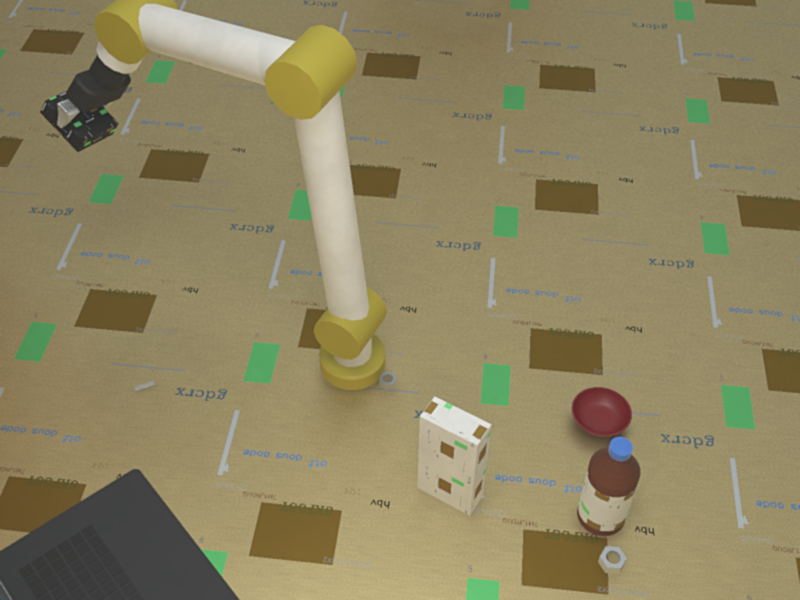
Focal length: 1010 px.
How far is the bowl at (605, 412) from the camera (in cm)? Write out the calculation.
True span ≈ 9.1 cm
Edge pixels: (572, 412), (631, 412)
Span in the image = 631 - 572 = 59 px
Depth = focal length * true span / span in the image = 1010 * 9.1 / 59 = 155.8 cm
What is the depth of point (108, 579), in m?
1.383
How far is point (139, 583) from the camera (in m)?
1.381
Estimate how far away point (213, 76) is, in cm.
218.2
